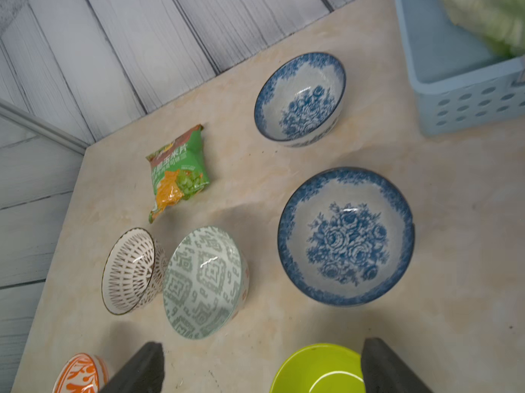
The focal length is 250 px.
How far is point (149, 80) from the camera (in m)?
0.551
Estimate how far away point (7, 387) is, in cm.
55.6
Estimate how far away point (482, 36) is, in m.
0.247
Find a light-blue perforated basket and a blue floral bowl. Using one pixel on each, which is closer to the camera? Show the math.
Light-blue perforated basket: at (473, 88), depth ≈ 19.2 cm
Blue floral bowl: at (347, 226), depth ≈ 27.0 cm
Depths: 19.2 < 27.0
Closer: light-blue perforated basket
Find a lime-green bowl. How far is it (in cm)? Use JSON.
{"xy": [319, 381], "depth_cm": 23.1}
